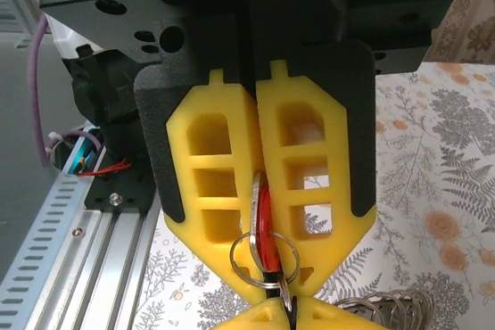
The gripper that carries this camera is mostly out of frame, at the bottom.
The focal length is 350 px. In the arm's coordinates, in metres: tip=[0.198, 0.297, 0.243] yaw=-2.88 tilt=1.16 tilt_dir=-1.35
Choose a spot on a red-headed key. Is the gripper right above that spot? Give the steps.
Red-headed key: pixel (261, 227)
Spot straight below the gripper: below the picture
Error right in the picture: about -0.009 m
Error up in the picture: about 0.013 m
Picture right, in the arm's axes = (cos(yaw), sin(yaw)) = (cos(-2.88), sin(-2.88)) = (-0.966, -0.259)
Picture up, in the arm's axes = (-sin(yaw), cos(yaw)) = (0.259, -0.966)
Move = error right * picture right + error up * picture up = -0.009 * (-0.966, -0.259) + 0.013 * (0.259, -0.966) = (0.012, -0.010) m
Goal = tip + move = (0.198, 0.297) + (0.012, -0.010) = (0.210, 0.287) m
Distance to move = sqrt(0.012^2 + (-0.010)^2) = 0.016 m
Lined up (within 0.02 m)? 0.016 < 0.02, so yes
